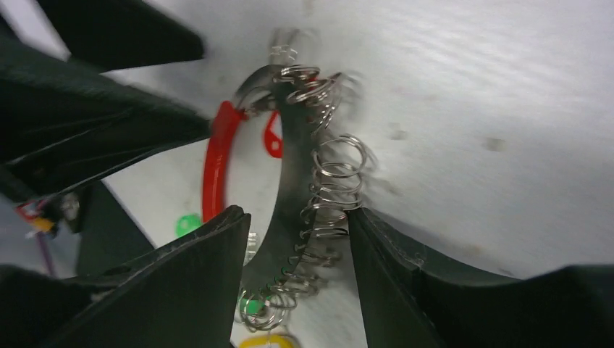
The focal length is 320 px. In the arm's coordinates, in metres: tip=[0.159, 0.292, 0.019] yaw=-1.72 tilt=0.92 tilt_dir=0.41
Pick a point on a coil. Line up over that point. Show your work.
Coil: at (333, 174)
Spot straight below the gripper: (307, 208)
Error right in the image ≈ 0.011 m
Error up in the image ≈ 0.018 m
Image right, in the arm's axes = (cos(yaw), sin(yaw)) = (cos(-1.72), sin(-1.72)) = (-0.149, -0.989)
Image up, in the arm's axes = (-sin(yaw), cos(yaw)) = (0.989, -0.149)
Move = error right * image right + error up * image up = 0.011 * (-0.149, -0.989) + 0.018 * (0.989, -0.149) = (0.016, -0.014) m
Target = tip + move = (0.159, 0.292) + (0.016, -0.014) = (0.175, 0.278) m
Distance to move = sqrt(0.016^2 + (-0.014)^2) = 0.021 m
Lined up before moving (within 0.02 m)? 0.021 >= 0.02, so no
